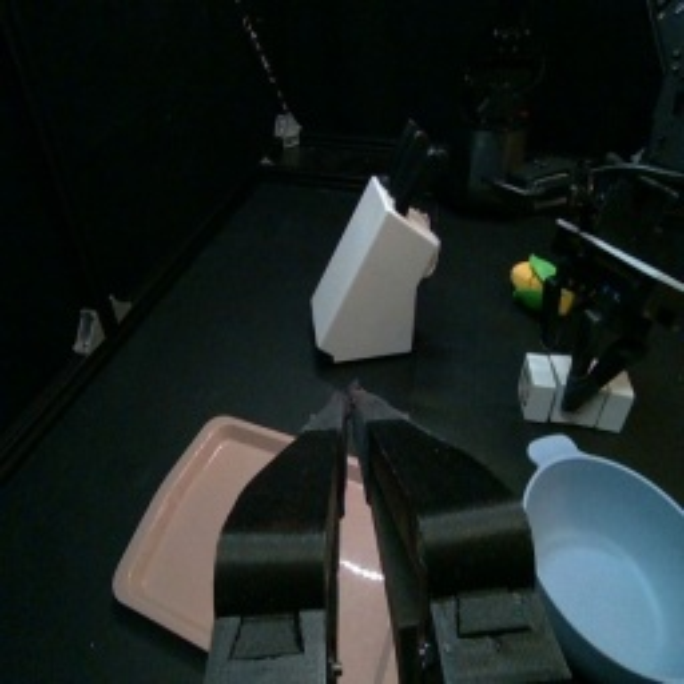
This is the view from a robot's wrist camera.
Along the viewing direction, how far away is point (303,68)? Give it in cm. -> 98.8 centimetres
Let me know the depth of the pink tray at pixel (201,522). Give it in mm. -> 396 millimetres
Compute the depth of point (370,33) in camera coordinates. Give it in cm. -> 91.9 centimetres
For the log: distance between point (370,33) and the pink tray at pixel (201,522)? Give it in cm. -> 85.1 centimetres
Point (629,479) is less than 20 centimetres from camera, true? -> no
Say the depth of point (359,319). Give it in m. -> 0.498 metres
